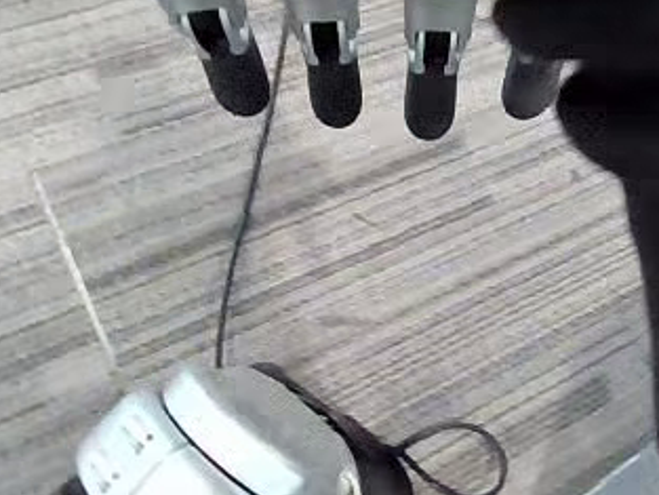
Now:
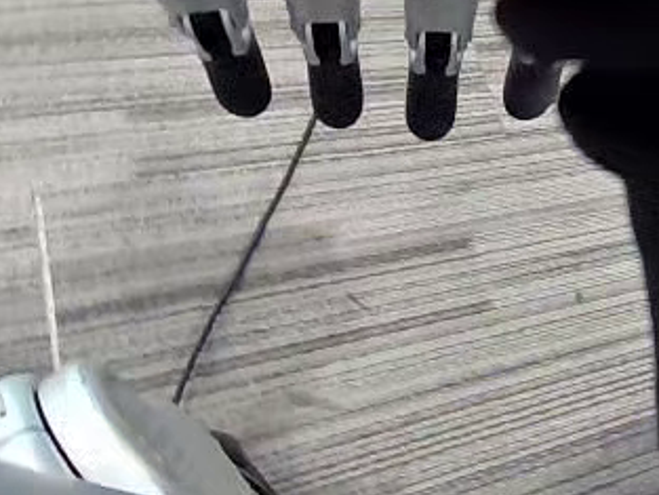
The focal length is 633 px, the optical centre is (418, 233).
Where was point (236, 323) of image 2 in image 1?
[255, 261]
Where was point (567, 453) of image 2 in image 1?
[585, 324]
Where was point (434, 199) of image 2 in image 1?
hidden
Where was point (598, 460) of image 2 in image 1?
[615, 324]
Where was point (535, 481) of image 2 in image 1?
[560, 354]
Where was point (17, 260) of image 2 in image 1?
[33, 239]
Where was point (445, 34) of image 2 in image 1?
on the gripper
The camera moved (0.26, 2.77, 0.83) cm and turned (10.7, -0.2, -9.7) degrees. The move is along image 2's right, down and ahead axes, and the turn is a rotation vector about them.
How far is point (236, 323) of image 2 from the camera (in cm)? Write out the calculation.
Match in image 1: (255, 261)
Lens distortion: small
With the camera's turn undone = (255, 261) rotated by (-10.7, 0.2, 9.7) degrees = (241, 352)
Shift in y = 352 - 323 = 29 px
Pixels from centre = 352 - 233 = 119 px
Depth = (focal length * move down - pixels from centre * move ahead) / shift = (633 * 2.77 - 119 * 0.83) / 29 = (1753.41 - 98.77) / 29 = 1654.64 / 29 = 57.1 cm
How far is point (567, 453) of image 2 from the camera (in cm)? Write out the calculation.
Match in image 1: (585, 324)
Lens distortion: small
With the camera's turn undone = (585, 324) rotated by (-10.7, 0.2, 9.7) degrees = (567, 478)
Shift in y = 478 - 453 = 25 px
Pixels from centre = 478 - 233 = 245 px
Depth = (focal length * move down - pixels from centre * move ahead) / shift = (633 * 2.77 - 245 * 0.83) / 25 = (1753.41 - 203.35) / 25 = 1550.06 / 25 = 62.0 cm
